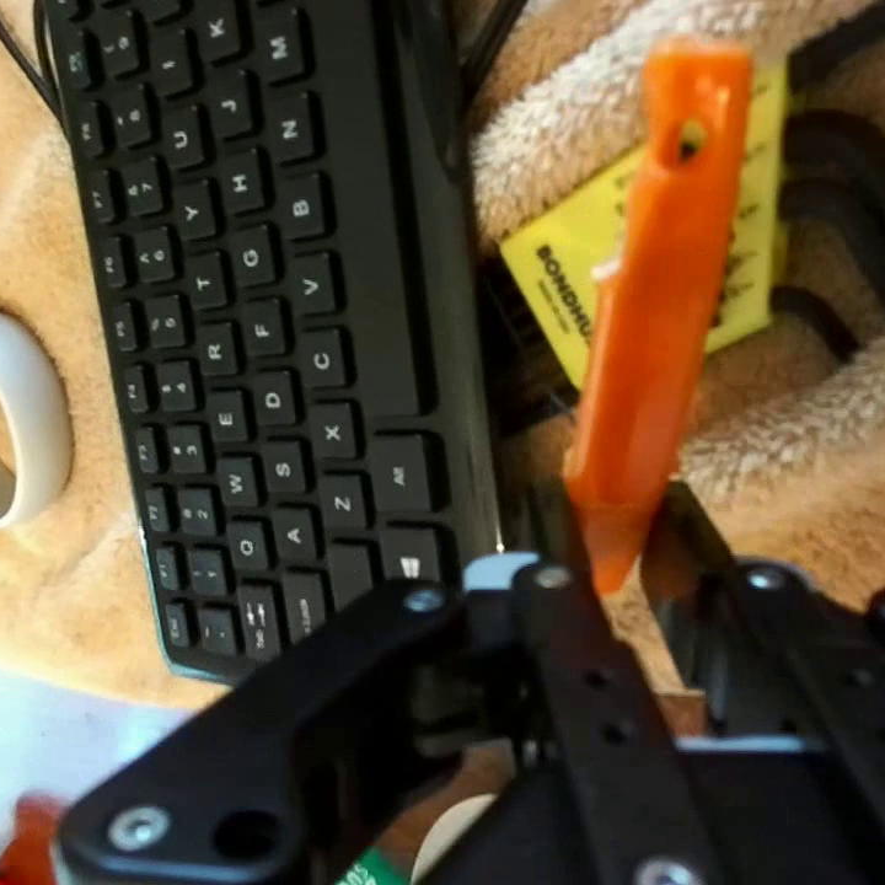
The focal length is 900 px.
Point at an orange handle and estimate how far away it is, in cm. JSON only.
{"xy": [668, 269], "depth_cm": 12.7}
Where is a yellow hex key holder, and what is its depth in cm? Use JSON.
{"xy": [556, 283], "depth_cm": 20.5}
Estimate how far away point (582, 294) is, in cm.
20.2
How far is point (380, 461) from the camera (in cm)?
22.2
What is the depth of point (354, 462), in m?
0.231
